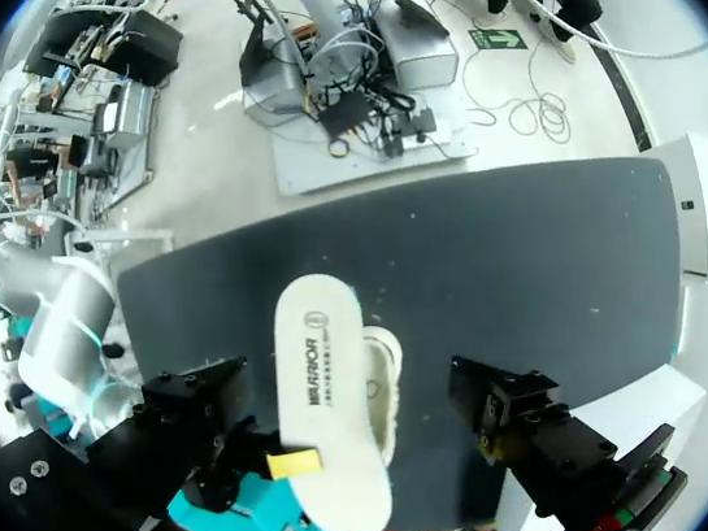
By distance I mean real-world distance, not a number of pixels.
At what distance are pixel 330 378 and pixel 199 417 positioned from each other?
12.9 centimetres

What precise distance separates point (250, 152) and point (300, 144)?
30.7 centimetres

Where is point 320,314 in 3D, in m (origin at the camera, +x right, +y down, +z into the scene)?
(-0.023, 0.034, 0.188)

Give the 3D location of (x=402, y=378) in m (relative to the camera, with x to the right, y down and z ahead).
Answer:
(0.066, 0.153, 0.348)

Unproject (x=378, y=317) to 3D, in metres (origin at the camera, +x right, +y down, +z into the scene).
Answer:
(0.032, 0.066, 0.347)

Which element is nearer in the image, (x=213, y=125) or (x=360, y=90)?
(x=360, y=90)

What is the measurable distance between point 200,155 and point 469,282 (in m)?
1.47

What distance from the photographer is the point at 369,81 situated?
0.88m

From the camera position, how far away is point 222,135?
1190 millimetres

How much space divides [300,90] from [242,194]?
1.856 ft

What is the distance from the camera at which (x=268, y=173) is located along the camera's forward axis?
1.14 m

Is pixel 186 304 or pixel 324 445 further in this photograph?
pixel 186 304

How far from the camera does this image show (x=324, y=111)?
94.9 centimetres

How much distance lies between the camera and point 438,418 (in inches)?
13.46

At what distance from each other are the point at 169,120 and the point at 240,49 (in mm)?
635

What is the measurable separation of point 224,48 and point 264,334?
1766mm

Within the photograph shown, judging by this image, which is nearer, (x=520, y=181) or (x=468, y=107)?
(x=520, y=181)

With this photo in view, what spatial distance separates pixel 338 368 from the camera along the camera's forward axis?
0.18 metres

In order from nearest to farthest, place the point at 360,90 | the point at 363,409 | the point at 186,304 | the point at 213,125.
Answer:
the point at 363,409 → the point at 186,304 → the point at 360,90 → the point at 213,125

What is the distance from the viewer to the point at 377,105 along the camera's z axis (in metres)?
0.91

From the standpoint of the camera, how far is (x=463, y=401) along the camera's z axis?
0.09 m

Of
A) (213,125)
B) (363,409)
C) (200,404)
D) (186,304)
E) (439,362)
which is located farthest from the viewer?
(213,125)

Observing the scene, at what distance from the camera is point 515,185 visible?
0.957 ft
